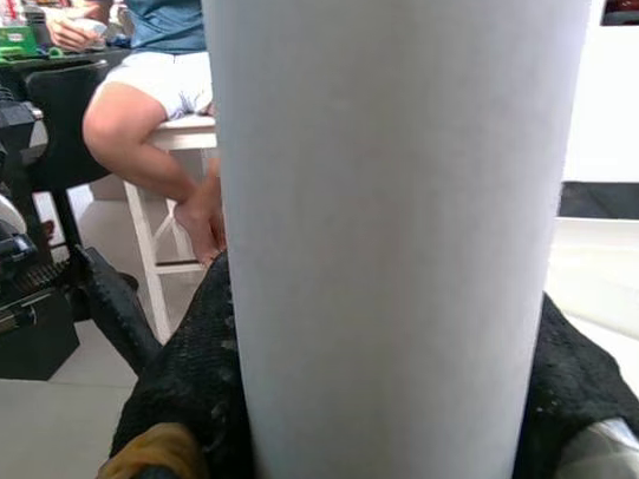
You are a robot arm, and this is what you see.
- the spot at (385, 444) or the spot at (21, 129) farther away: spot at (21, 129)
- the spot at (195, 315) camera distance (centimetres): 6.8
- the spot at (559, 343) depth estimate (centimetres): 6.3
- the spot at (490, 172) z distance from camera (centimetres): 5.0
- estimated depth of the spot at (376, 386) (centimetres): 5.0
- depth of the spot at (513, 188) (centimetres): 5.2
